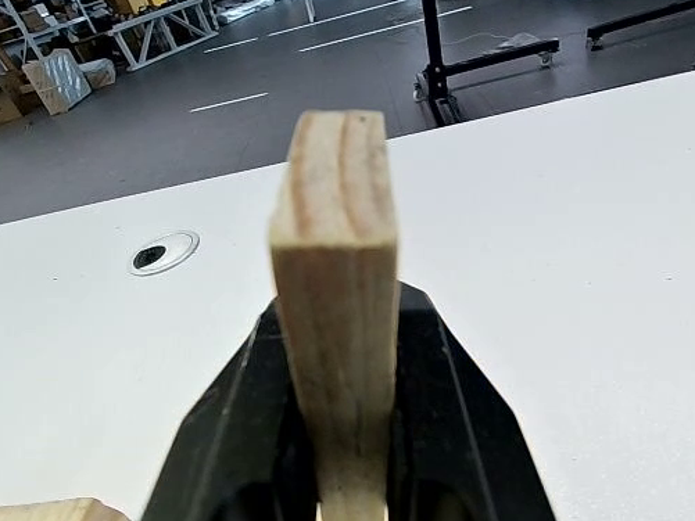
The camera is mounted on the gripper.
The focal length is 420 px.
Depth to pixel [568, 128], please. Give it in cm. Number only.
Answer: 35.1
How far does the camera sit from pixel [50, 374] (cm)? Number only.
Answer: 26.5
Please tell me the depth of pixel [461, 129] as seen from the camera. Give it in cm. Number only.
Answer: 39.2
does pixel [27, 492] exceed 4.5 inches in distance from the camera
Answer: yes
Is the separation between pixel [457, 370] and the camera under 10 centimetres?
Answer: yes
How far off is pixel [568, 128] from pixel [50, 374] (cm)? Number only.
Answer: 42.1
